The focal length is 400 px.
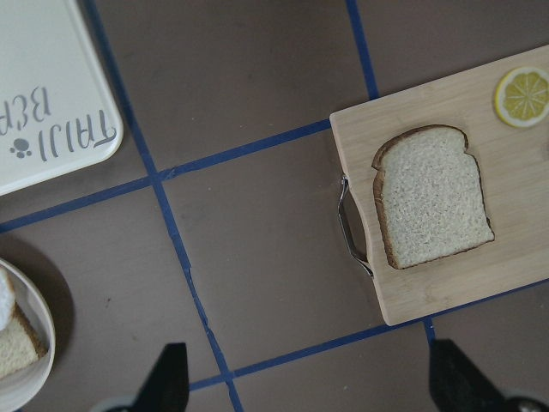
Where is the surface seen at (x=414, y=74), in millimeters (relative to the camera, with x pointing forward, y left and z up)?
(396, -138, 131)

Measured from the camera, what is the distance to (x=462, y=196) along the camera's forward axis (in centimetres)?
39.6

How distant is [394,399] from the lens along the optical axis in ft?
1.55

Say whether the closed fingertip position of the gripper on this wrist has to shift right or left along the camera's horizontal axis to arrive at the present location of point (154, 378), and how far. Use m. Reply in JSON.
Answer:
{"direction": "left", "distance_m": 0.048}

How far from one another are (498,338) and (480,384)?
41.4 centimetres

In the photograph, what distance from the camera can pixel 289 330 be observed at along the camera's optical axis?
448mm

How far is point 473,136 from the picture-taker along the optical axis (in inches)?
15.65

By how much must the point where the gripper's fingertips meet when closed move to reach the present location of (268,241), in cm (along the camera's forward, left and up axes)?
(26.6, 2.1, 2.0)

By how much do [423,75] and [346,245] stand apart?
0.19 metres

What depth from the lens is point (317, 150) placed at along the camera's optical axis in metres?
0.41

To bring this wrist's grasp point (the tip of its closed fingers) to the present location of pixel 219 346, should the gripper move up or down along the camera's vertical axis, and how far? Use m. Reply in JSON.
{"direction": "down", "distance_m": 0.100}

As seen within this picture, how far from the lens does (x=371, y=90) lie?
0.40 meters

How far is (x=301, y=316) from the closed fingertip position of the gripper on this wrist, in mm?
293

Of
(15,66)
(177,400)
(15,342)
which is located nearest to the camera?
(177,400)

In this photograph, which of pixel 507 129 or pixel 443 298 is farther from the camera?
pixel 443 298

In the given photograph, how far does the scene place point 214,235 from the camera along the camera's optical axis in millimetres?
423

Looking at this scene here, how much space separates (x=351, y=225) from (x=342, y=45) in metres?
0.18

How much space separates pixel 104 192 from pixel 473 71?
38.5 cm

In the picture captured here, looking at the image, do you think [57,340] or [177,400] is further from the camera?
[57,340]

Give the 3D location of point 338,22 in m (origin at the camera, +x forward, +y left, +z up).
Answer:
(0.384, -0.060, 0.176)

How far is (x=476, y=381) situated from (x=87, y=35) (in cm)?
41.0

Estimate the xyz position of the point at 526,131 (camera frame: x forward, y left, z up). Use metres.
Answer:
(0.398, -0.250, 0.074)

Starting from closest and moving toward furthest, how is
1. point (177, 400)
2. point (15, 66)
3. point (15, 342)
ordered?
point (177, 400) → point (15, 66) → point (15, 342)

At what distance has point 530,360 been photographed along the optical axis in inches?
18.37

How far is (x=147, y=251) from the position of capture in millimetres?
424

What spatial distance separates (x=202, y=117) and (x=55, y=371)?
0.33 meters
